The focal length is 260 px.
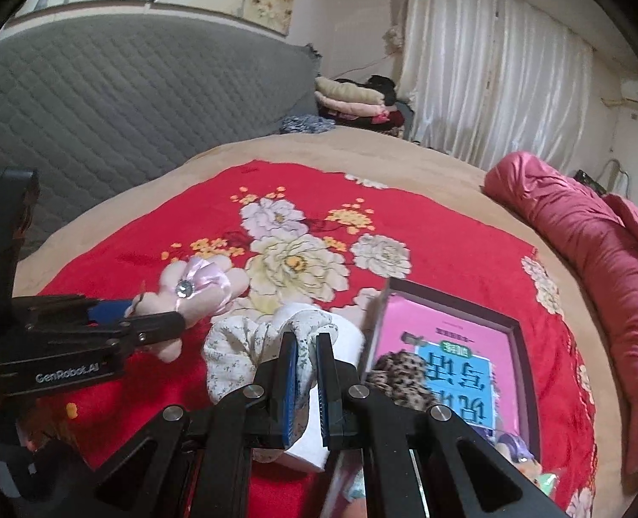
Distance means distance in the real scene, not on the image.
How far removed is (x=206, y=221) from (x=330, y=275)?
250mm

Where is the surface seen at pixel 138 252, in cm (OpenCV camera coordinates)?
(-28.8, -1.4, 34.7)

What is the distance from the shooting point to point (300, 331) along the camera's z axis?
124mm

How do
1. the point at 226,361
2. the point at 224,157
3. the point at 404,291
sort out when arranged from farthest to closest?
the point at 224,157 > the point at 404,291 > the point at 226,361

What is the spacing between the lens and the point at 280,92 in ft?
3.955

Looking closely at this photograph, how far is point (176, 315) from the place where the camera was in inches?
5.95

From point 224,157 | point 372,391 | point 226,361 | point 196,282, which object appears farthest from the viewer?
point 224,157

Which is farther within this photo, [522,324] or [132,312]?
[522,324]

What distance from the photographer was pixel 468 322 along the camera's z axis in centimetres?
32.1

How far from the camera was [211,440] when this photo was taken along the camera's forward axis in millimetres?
53

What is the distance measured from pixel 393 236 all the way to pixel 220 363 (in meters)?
0.414

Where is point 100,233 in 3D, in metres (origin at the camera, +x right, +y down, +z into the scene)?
(-0.430, -0.056, 0.383)

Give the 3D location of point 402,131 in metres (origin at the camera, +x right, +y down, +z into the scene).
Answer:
(0.803, -1.227, 2.207)

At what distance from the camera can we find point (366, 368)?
0.761ft

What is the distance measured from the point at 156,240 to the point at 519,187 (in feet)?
3.745

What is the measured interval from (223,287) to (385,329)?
20.0 cm

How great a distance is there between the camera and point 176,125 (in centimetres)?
68.5

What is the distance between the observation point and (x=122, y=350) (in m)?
0.092

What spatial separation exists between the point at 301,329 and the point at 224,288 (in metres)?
0.082

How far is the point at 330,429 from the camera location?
65mm

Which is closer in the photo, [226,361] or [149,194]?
[226,361]

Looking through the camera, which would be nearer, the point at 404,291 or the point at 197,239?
the point at 404,291

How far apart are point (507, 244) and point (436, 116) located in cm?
230.2
